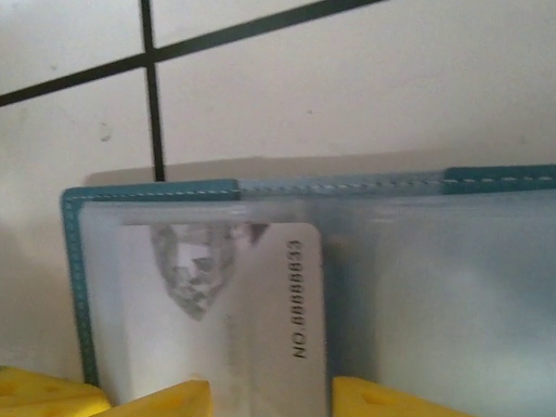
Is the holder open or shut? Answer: Open
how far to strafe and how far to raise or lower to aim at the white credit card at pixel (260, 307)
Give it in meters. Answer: left by 0.002 and up by 0.018
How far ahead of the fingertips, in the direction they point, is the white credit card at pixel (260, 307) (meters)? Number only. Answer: 0.010
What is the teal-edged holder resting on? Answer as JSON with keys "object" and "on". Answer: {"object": "teal-edged holder", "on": "white tiled surface"}
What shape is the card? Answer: Rectangle with rounded corners
